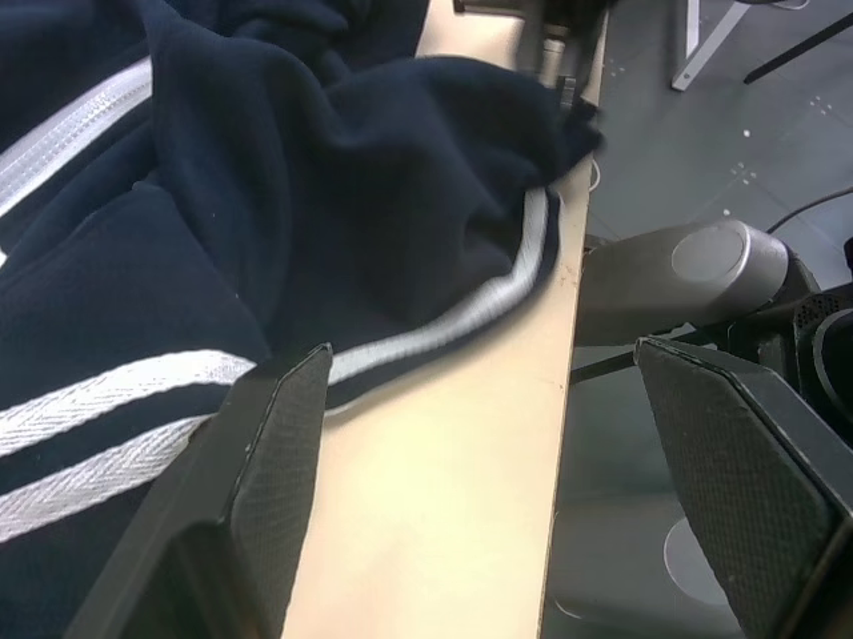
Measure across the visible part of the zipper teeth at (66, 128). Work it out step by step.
Physical size: about 1.3 cm
Opposite edges: (56, 115), (83, 148)
Apparent size = sqrt((83 - 56)^2 + (148 - 115)^2) = 43 px
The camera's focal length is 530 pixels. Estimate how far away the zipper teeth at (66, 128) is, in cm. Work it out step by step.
Distance = focal length * physical size / apparent size = 530 * 1.3 / 43 = 16.0 cm
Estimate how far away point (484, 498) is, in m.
0.183
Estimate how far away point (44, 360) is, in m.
0.102
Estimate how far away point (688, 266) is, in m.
0.417
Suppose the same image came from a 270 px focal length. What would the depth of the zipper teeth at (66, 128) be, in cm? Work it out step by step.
Distance = focal length * physical size / apparent size = 270 * 1.3 / 43 = 8.2 cm
